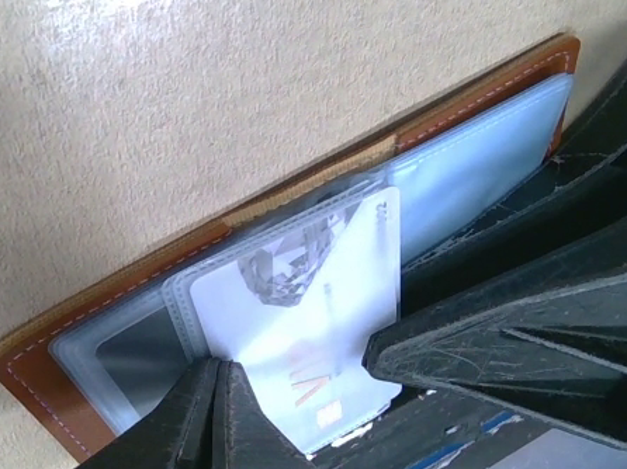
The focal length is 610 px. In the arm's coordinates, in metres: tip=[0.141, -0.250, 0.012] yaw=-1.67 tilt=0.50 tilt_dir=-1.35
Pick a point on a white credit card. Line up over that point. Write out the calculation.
White credit card: at (304, 316)
Spot straight below the gripper: (200, 347)
Gap right in the picture: about 0.025 m
Gap up in the picture: about 0.008 m
Picture right, in the arm's axes = (cos(yaw), sin(yaw)) = (cos(-1.67), sin(-1.67)) = (-0.099, -0.995)
Picture up, in the arm's axes = (-sin(yaw), cos(yaw)) = (0.995, -0.099)
Move = gap right * picture right + gap up * picture up = 0.025 * (-0.099, -0.995) + 0.008 * (0.995, -0.099) = (0.005, -0.026) m
New position = tip + move = (0.141, -0.250) + (0.005, -0.026) = (0.146, -0.276) m
Distance to move = sqrt(0.005^2 + (-0.026)^2) = 0.026 m
Lined up before moving (within 0.02 m)? 0.026 >= 0.02, so no
